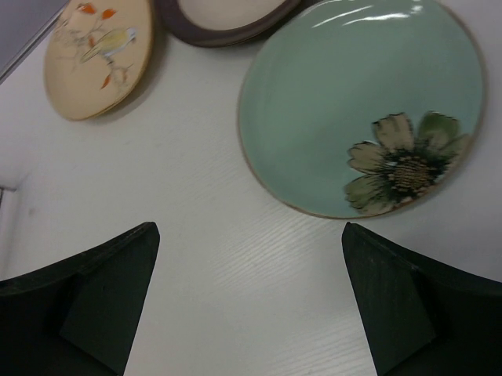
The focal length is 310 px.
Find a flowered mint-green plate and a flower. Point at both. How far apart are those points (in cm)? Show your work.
Flowered mint-green plate: pixel (361, 97), depth: about 25.9 cm
Flower: pixel (401, 168), depth: about 23.7 cm
Difference in the image plane: about 6.5 cm
Depth difference = 25.9 - 23.7 = 2.2 cm
Straight-line distance = sqrt(difference in the image plane^2 + depth difference^2) = sqrt(6.5^2 + 2.2^2) = 6.9 cm
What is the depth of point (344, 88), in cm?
26.7
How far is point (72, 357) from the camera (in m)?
0.080
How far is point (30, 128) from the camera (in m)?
0.478
